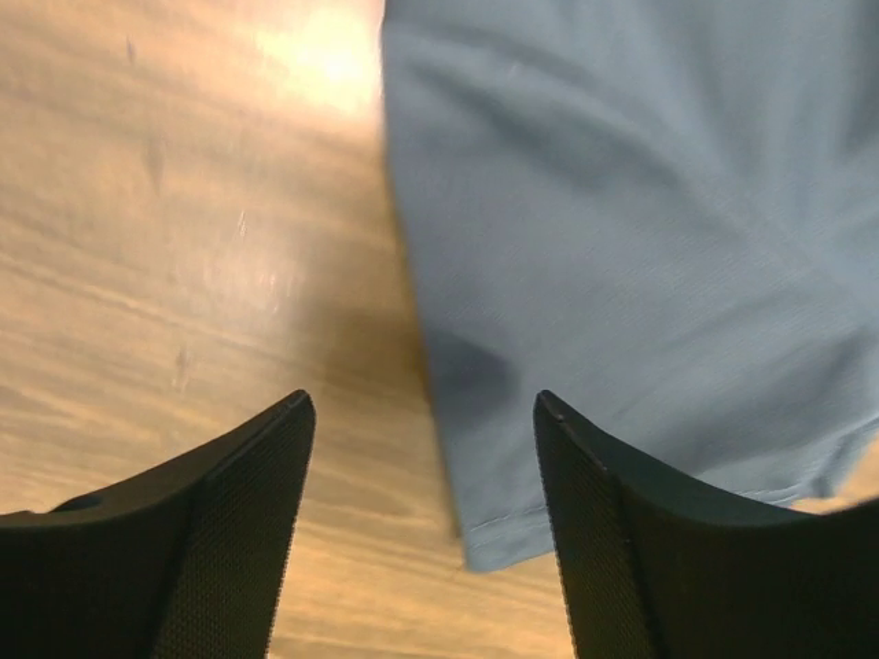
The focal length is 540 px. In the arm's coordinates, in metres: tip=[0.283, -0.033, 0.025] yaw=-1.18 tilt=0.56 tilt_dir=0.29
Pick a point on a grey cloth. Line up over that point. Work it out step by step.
Grey cloth: pixel (636, 181)
Going straight down, the gripper lands at: (419, 382)
Offset right in the image: about 0.060 m
Offset up in the image: about 0.059 m
Image right, in the arm's axes = (cos(yaw), sin(yaw)) = (cos(-1.18), sin(-1.18)) = (0.381, -0.925)
Image up, in the arm's axes = (-sin(yaw), cos(yaw)) = (0.925, 0.381)
Move = offset right * image right + offset up * image up = 0.060 * (0.381, -0.925) + 0.059 * (0.925, 0.381) = (0.077, -0.033) m
New position = tip + move = (0.283, -0.033) + (0.077, -0.033) = (0.360, -0.066) m
Length of the move = sqrt(0.077^2 + (-0.033)^2) = 0.084 m
Lined up to begin with (within 0.02 m)? 0.084 >= 0.02, so no
